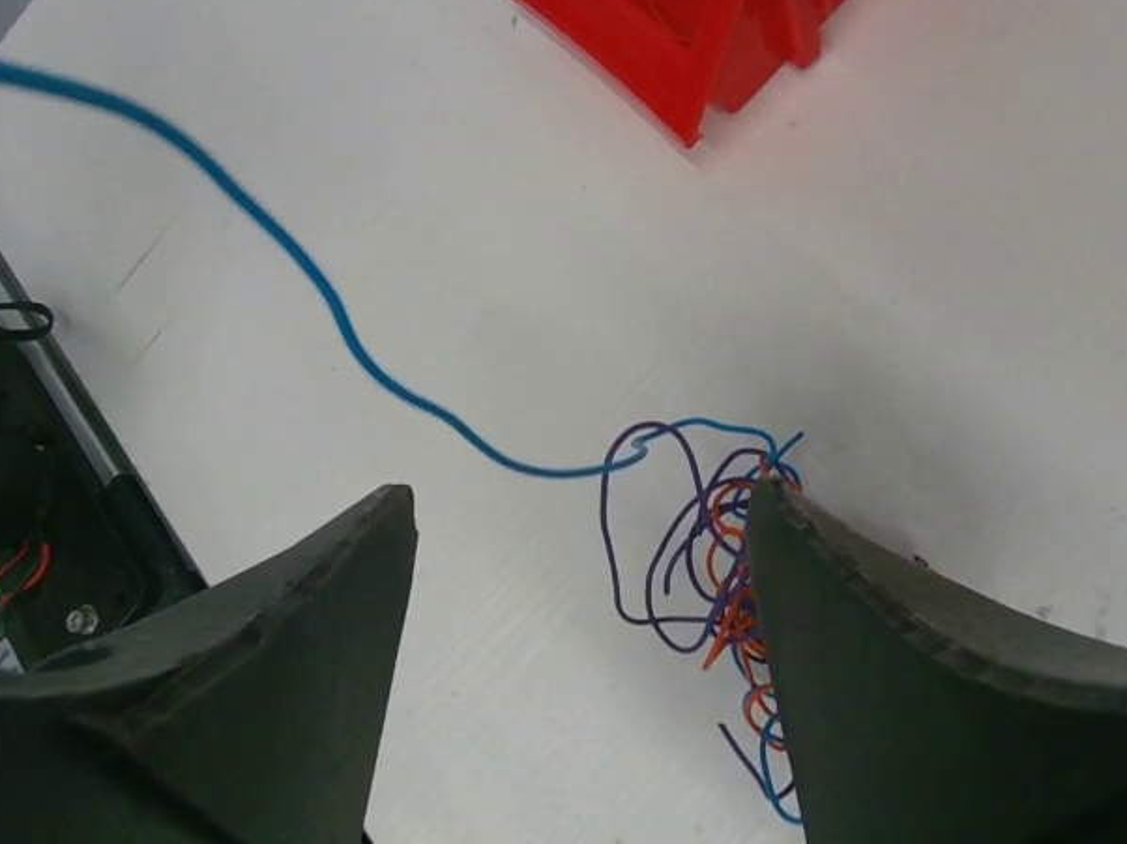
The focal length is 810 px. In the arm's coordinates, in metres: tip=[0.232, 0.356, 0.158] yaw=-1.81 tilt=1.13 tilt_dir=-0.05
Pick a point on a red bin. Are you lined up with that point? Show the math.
Red bin: pixel (693, 15)
Going straight down, the gripper lands at: (736, 535)
Gap right in the picture ≈ 0.002 m
Gap up in the picture ≈ 0.169 m
Picture right, in the arm's axes = (cos(yaw), sin(yaw)) = (cos(-1.81), sin(-1.81)) = (-0.237, -0.972)
Picture up, in the arm's axes = (-sin(yaw), cos(yaw)) = (0.972, -0.237)
Move = gap right * picture right + gap up * picture up = 0.002 * (-0.237, -0.972) + 0.169 * (0.972, -0.237) = (0.164, -0.042) m
Target = tip + move = (0.232, 0.356) + (0.164, -0.042) = (0.396, 0.314) m
Distance to move = sqrt(0.164^2 + (-0.042)^2) = 0.169 m
Lined up (within 0.02 m)? 0.169 >= 0.02, so no
